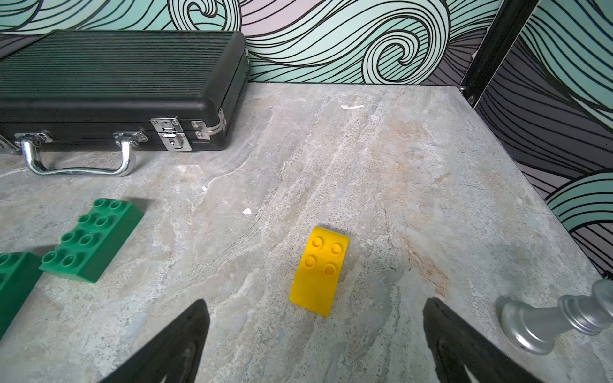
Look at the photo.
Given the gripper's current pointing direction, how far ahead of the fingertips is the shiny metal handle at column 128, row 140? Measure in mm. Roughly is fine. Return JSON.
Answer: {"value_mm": 170}
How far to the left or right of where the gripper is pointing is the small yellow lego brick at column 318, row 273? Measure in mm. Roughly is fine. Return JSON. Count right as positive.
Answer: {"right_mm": 4}
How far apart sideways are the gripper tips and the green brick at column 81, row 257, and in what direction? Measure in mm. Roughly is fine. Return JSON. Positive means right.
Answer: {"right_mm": -184}
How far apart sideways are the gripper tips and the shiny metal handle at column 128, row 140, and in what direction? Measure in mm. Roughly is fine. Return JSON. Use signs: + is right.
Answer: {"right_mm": -204}
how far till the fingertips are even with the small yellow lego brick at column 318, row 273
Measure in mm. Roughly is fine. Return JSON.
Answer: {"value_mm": 59}
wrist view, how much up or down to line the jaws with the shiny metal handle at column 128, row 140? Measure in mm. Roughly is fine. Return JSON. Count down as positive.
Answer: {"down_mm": -27}
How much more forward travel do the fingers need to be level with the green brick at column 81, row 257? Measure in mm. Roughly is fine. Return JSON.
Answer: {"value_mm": 66}
